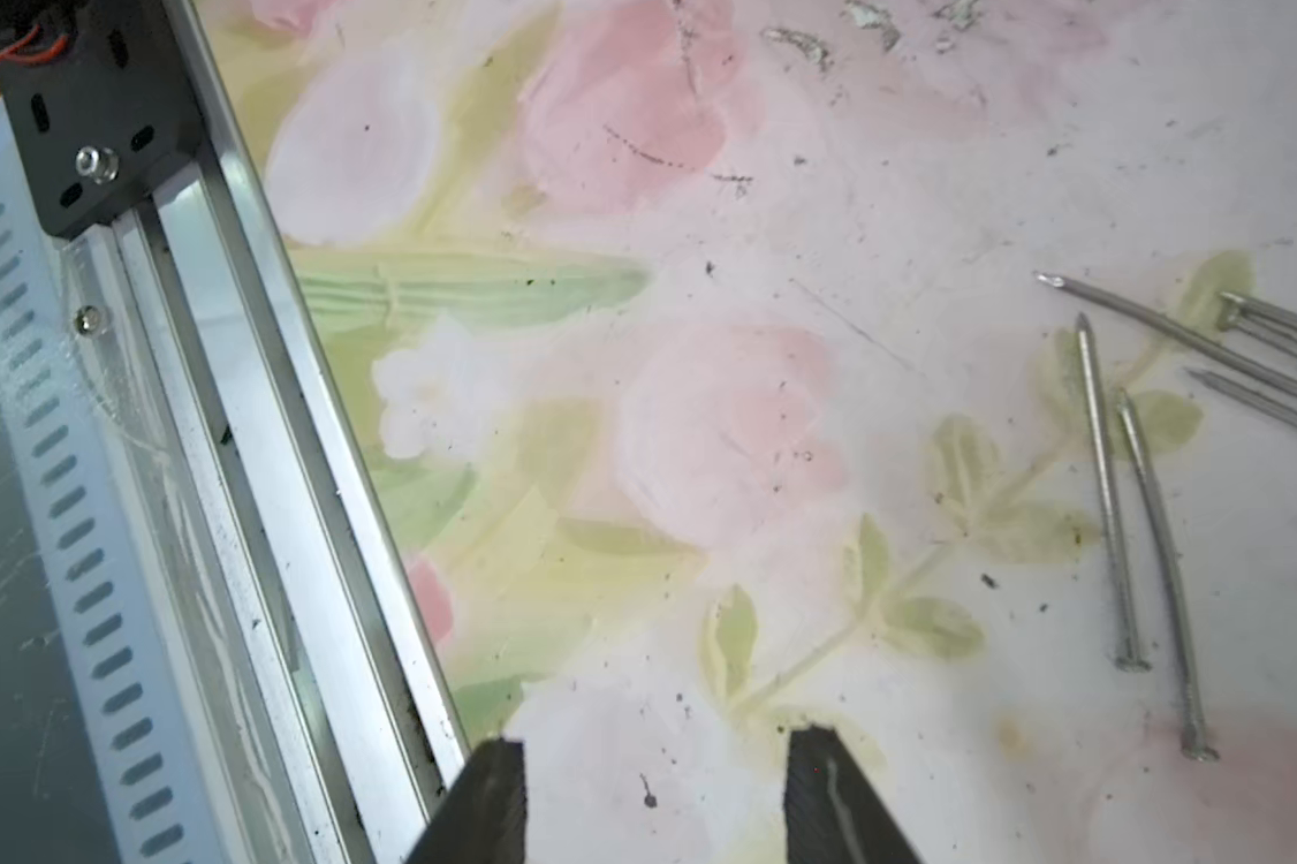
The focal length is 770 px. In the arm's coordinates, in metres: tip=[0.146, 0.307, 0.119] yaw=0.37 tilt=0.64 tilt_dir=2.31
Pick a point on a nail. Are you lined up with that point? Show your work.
Nail: at (1145, 469)
Spot straight below the gripper: (761, 604)
Error right in the image ~ 0.088 m
Error up in the image ~ 0.033 m
Image right, in the arm's axes = (cos(yaw), sin(yaw)) = (cos(0.37), sin(0.37)) = (0.932, 0.362)
Image up, in the arm's axes = (-sin(yaw), cos(yaw)) = (-0.362, 0.932)
Move = error right * image right + error up * image up = 0.088 * (0.932, 0.362) + 0.033 * (-0.362, 0.932) = (0.070, 0.063) m
New position = tip + move = (0.146, 0.307) + (0.070, 0.063) = (0.216, 0.370) m
Distance to move = sqrt(0.070**2 + 0.063**2) = 0.094 m
Lined up (within 0.02 m)? 0.094 >= 0.02, so no
